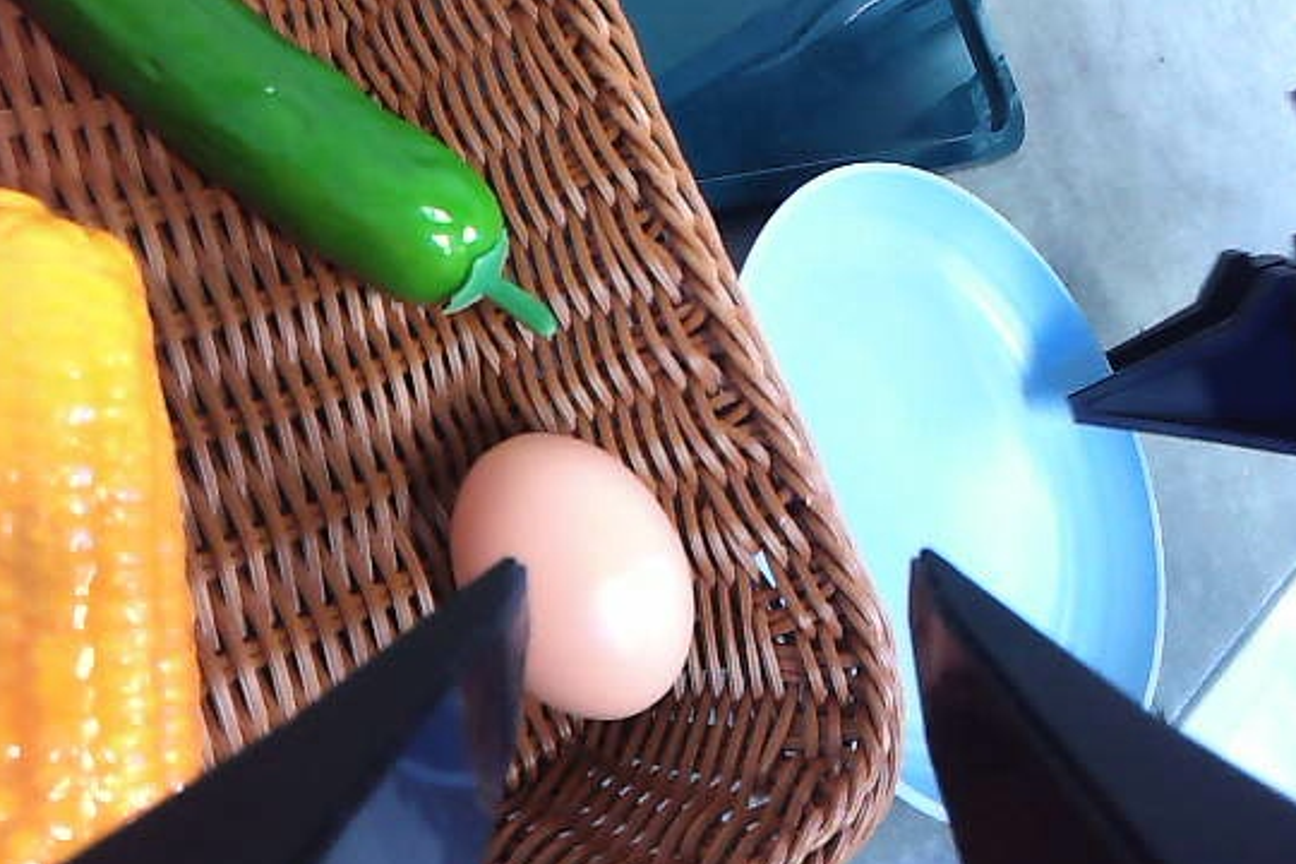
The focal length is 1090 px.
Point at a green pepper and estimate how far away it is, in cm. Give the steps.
Location: (226, 80)
Edges: (163, 136), (264, 17)
Span in the image = √((264 - 163)² + (136 - 17)²) = 156 px
True span ≈ 3.0 cm
Depth = focal length × true span / span in the image = 1090 × 3.0 / 156 = 21.0 cm
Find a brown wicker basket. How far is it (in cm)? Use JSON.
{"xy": [654, 224], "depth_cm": 23.8}
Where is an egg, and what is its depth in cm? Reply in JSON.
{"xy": [572, 577], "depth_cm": 20.8}
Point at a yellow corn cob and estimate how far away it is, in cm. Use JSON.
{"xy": [44, 514], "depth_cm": 14.8}
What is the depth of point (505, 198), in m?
0.248
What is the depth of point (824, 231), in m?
0.351
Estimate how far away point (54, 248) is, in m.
0.161
